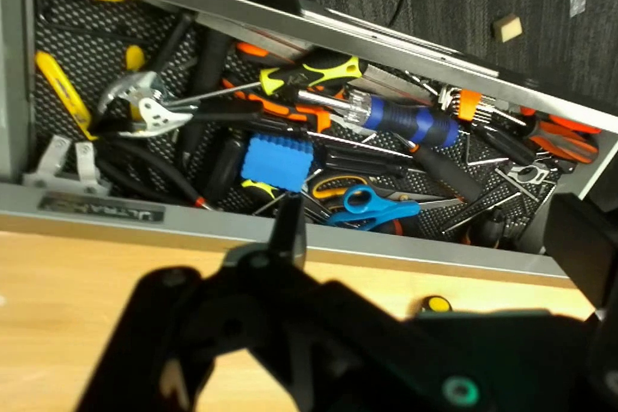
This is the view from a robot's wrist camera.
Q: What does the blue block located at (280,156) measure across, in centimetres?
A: ~6.3 centimetres
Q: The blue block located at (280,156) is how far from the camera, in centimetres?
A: ~43.4 centimetres
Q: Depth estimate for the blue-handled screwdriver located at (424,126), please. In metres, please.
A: ~0.448 metres
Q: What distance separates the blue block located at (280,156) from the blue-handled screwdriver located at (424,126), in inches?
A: ~5.9 inches
